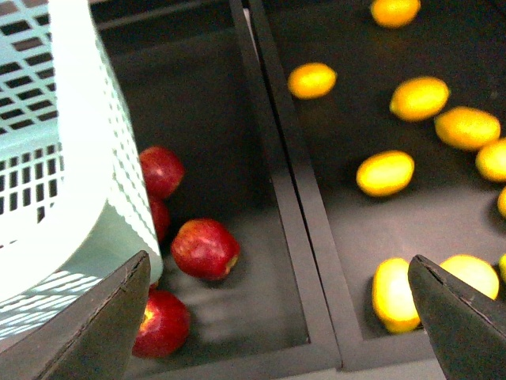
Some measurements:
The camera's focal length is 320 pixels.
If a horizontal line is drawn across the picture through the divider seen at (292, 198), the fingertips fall below it.
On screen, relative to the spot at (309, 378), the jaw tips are higher.
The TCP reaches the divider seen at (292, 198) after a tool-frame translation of 41mm right, 136mm down and 268mm forward.
